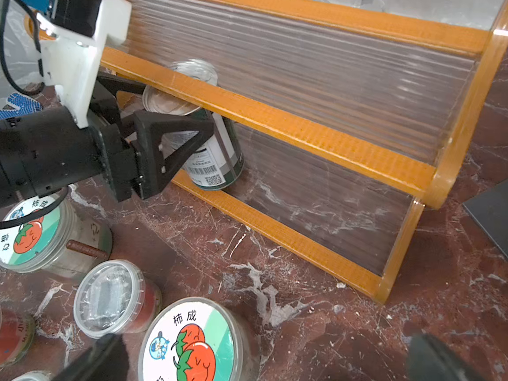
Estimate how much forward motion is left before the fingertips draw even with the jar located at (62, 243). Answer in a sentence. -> Projected onto the approach axis, the distance from the fingertips to the jar located at (62, 243) comes to 7.6 in.
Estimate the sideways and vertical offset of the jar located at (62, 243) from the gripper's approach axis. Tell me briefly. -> Go 8.8 in to the left and 4.6 in down.
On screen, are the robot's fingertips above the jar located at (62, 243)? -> No.
